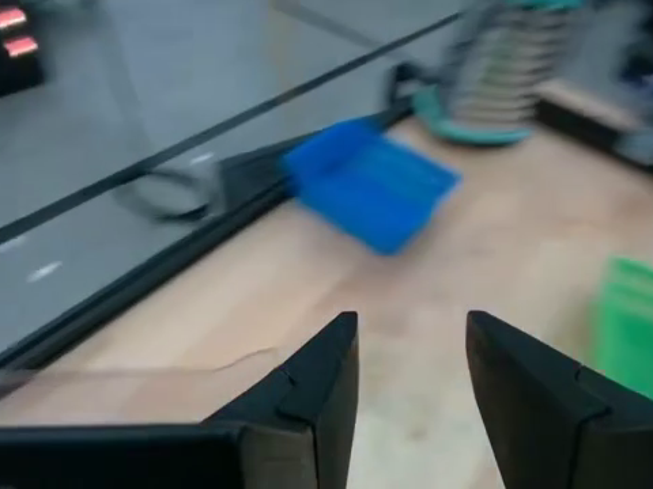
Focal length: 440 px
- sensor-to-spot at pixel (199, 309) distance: 392 mm
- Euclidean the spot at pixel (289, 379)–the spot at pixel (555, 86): 836 mm
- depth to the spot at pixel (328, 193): 450 mm
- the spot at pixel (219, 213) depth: 459 mm
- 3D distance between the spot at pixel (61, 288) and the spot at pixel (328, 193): 1257 mm
